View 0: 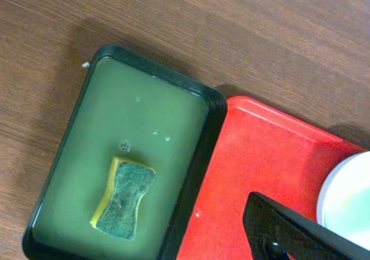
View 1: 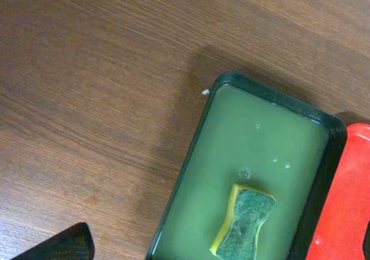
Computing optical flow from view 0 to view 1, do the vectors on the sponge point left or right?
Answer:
right
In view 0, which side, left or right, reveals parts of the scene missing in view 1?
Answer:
right
